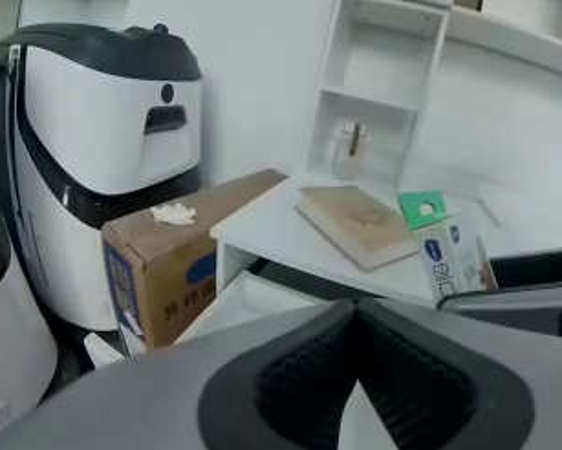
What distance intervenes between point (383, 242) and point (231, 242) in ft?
0.787

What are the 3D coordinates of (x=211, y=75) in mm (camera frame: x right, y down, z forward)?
(-297, -571, 1005)

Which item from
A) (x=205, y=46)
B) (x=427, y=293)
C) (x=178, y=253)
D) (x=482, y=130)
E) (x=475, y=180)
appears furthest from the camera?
(x=205, y=46)

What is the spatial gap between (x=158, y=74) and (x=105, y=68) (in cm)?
14.6

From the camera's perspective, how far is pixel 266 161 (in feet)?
3.433

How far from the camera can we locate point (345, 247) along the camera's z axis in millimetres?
440

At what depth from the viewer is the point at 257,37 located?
0.869 m

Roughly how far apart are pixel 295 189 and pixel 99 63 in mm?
538

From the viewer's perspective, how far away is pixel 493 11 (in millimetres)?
519

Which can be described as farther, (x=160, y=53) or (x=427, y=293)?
(x=160, y=53)

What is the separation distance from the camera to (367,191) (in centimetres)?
69.0

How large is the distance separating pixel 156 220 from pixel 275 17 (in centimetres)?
77.5

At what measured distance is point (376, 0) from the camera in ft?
1.600

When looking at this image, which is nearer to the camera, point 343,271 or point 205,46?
point 343,271

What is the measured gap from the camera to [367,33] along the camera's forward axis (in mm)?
715

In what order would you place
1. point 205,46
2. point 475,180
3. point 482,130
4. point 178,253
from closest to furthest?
1. point 178,253
2. point 482,130
3. point 475,180
4. point 205,46

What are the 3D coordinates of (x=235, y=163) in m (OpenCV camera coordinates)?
(-0.188, -0.241, 1.109)

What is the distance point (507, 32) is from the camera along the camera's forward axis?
411mm

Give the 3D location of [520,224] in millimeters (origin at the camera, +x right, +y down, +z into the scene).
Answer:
(700, 27, 634)

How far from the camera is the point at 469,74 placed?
2.106 ft

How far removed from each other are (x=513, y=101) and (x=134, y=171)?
1135 millimetres

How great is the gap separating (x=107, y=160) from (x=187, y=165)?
298 mm
